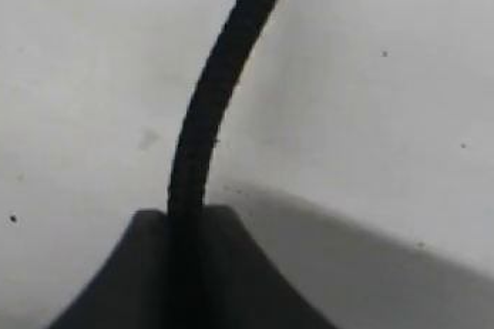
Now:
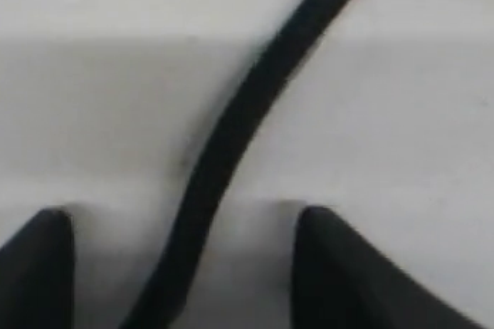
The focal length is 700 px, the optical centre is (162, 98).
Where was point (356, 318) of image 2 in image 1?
on the gripper
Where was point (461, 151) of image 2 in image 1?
out of view
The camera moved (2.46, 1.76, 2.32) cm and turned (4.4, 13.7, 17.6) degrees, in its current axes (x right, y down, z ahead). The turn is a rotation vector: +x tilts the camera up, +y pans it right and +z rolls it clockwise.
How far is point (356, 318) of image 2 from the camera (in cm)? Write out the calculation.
Match in image 1: it moves with the camera, so can't triangulate
Estimated depth ≈ 8.6 cm
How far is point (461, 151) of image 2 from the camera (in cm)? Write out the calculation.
Match in image 1: out of view, so can't triangulate
Estimated depth ≈ 12.7 cm
